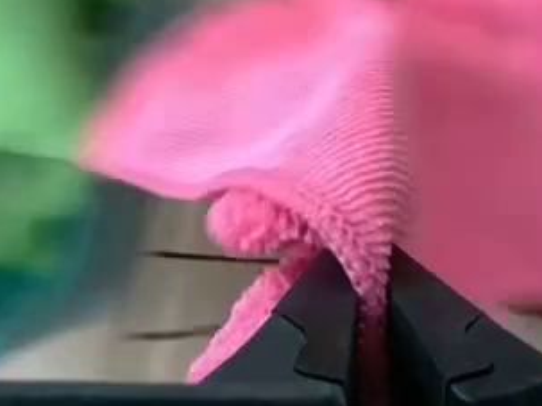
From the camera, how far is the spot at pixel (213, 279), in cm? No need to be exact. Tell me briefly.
From the viewpoint of this photo, the spot at pixel (213, 279) is 33 centimetres away.

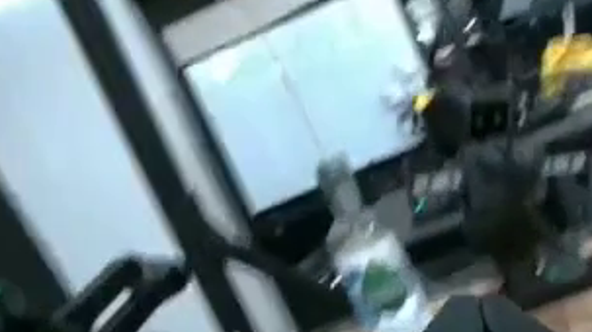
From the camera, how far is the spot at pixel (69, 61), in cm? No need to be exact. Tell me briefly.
From the viewpoint of this photo, the spot at pixel (69, 61) is 357 centimetres away.

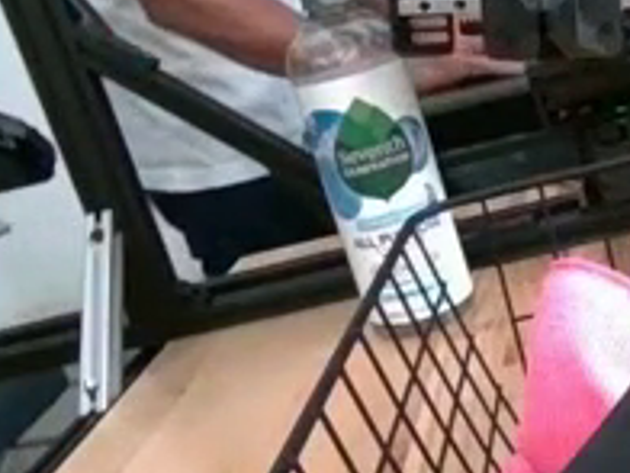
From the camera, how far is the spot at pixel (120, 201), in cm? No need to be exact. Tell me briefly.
From the viewpoint of this photo, the spot at pixel (120, 201) is 83 centimetres away.

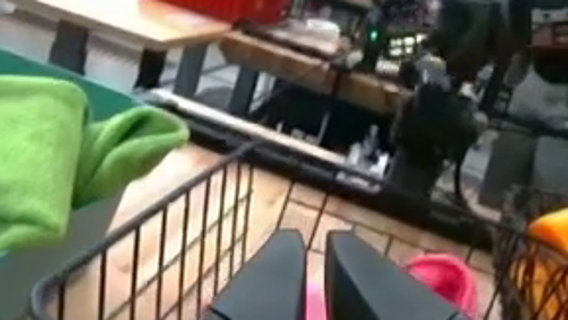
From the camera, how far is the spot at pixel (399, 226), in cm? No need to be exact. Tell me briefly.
From the viewpoint of this photo, the spot at pixel (399, 226) is 72 centimetres away.

